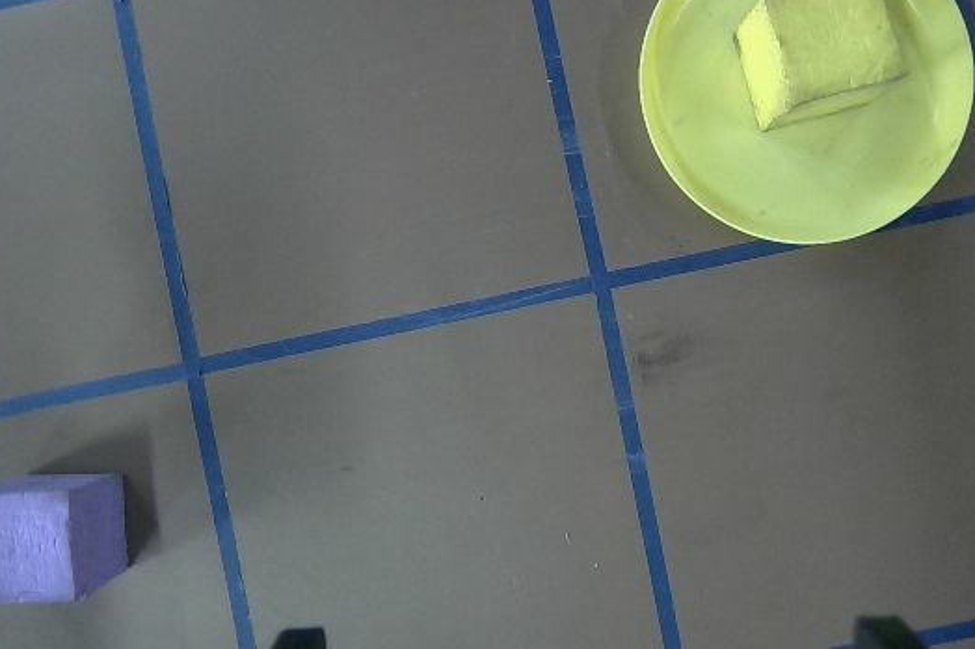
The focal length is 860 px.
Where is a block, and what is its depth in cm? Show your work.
Pixel: (45, 536)
Edges: (43, 477), (47, 601)
Apparent span = √((47 − 43)² + (601 − 477)²) = 124 px
True span ≈ 6.7 cm
Distance = focal length × true span ÷ apparent span = 860 × 6.7 ÷ 124 = 46.5 cm
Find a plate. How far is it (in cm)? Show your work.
Pixel: (832, 177)
Edges: (639, 78), (972, 78)
Apparent span = 972 − 639 = 333 px
True span ≈ 18.7 cm
Distance = focal length × true span ÷ apparent span = 860 × 18.7 ÷ 333 = 48.3 cm
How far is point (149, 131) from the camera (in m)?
0.51
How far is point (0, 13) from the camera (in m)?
0.51
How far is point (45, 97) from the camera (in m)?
0.51
